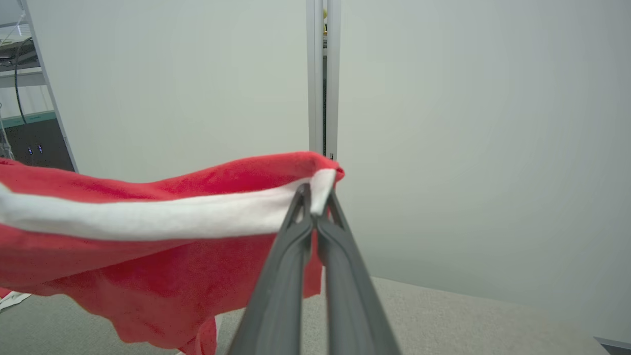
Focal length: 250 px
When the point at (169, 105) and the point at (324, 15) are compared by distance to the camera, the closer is the point at (324, 15).
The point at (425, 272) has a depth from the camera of 0.70 m.
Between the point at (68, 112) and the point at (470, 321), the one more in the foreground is the point at (470, 321).
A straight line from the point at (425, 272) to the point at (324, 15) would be 0.72 m long.
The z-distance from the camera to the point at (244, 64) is 0.63 m.
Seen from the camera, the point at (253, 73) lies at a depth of 0.63 m.
